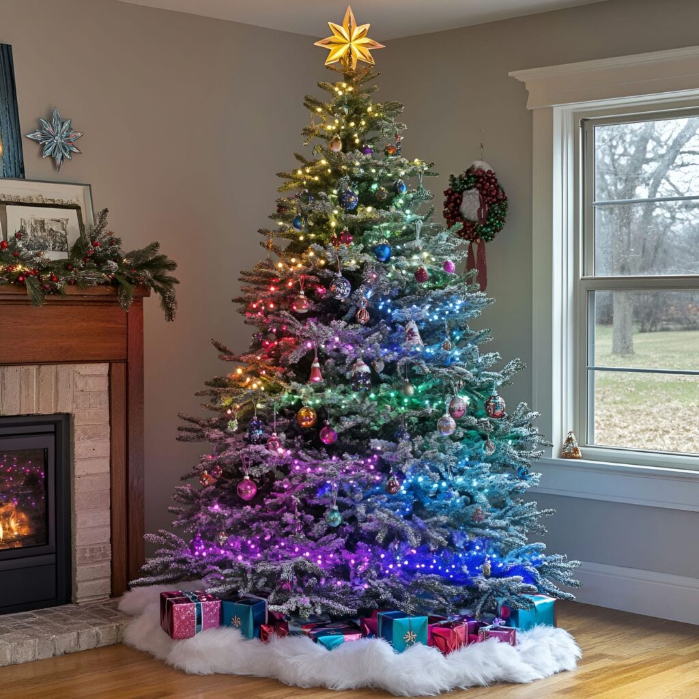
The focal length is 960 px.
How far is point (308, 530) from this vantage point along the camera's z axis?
3570 mm

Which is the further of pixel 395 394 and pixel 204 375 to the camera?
pixel 204 375

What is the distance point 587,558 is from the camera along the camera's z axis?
4.30m

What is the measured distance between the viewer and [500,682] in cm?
323

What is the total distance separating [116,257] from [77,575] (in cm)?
129

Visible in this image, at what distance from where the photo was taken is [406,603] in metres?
3.43

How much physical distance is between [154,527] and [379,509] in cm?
146

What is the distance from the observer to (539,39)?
14.4 ft

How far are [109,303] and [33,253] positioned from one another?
385 millimetres

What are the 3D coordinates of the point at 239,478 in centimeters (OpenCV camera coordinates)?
(-44, 51, 379)

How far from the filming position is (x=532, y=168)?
4.43 metres

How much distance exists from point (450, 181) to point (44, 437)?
219cm

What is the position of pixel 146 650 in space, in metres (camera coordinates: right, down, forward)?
(-0.74, 1.10, 3.50)

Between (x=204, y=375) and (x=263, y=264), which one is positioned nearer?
(x=263, y=264)

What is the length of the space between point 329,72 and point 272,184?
710mm

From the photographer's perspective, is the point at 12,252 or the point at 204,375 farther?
the point at 204,375

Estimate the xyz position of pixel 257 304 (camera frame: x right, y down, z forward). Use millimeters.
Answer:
(-357, -173, 3703)

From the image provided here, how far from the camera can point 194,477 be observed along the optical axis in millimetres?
4270

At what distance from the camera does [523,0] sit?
4191 mm

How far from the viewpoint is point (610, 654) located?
3529 mm

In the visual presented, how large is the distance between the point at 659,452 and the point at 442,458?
4.07 ft
